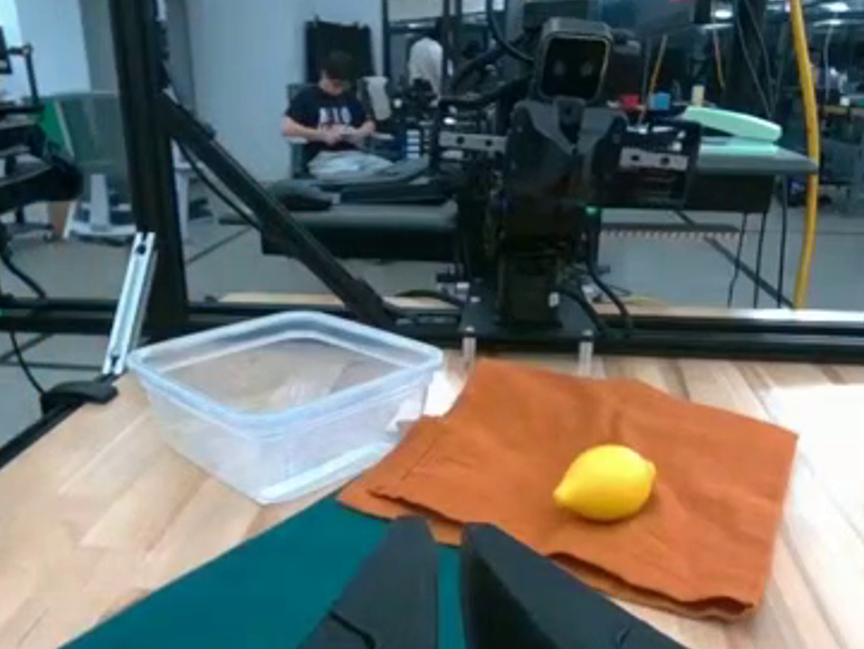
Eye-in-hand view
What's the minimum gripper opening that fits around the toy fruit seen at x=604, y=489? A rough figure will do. 46 mm
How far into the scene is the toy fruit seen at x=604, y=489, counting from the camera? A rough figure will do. 436 mm
